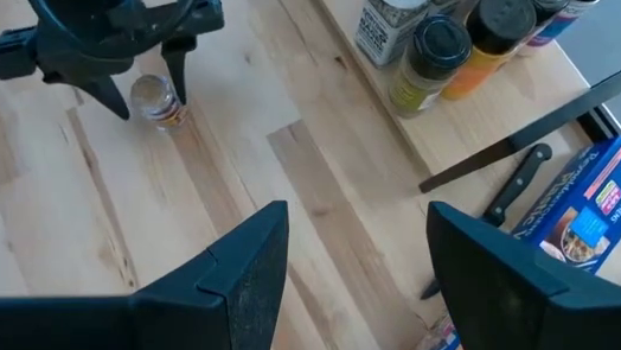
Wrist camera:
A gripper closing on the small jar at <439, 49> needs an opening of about 4 centimetres.
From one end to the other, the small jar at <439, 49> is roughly 9 centimetres.
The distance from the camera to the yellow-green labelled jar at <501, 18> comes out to 28 centimetres.
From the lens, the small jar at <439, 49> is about 28 centimetres away.
